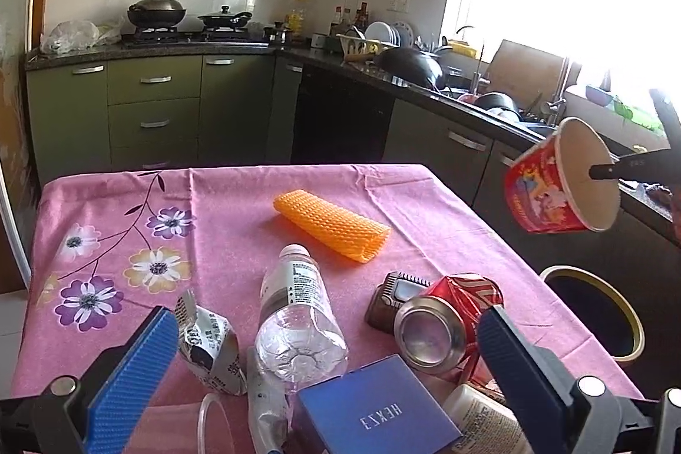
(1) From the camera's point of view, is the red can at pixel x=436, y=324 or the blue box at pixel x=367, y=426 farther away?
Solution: red can
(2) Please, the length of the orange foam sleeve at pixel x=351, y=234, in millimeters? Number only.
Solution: 145
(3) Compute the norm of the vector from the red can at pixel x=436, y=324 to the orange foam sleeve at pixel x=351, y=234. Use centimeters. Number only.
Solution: 18
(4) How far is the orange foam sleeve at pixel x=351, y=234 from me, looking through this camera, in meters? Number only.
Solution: 0.41
